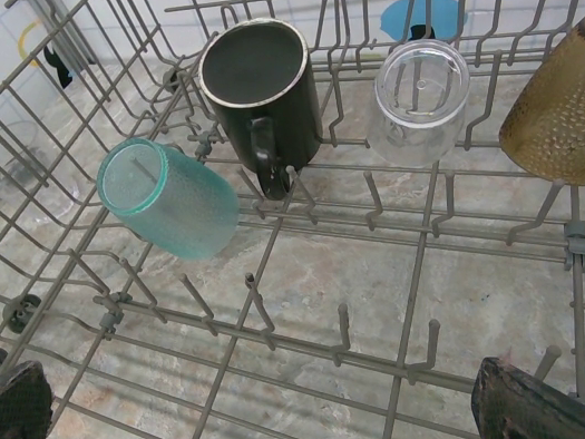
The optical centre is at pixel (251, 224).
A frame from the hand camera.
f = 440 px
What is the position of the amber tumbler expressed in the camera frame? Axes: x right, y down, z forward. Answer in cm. 17.3, -7.5, 24.2
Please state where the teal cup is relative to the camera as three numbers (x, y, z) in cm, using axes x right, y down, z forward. -5.3, -1.8, 28.4
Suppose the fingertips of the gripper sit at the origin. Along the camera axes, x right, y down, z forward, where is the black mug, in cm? 0.7, -13.5, 20.5
